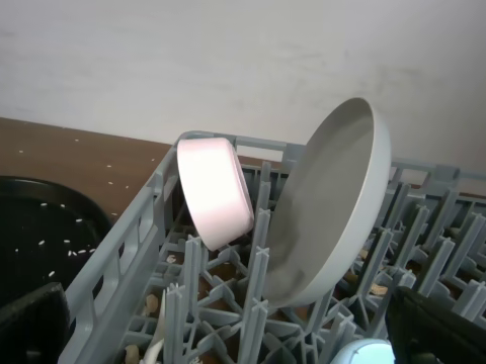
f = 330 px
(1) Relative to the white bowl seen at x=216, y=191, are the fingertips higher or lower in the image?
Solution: Lower.
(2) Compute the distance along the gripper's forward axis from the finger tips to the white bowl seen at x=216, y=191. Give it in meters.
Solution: 0.188 m.
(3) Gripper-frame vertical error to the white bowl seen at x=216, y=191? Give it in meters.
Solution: 0.057 m down.
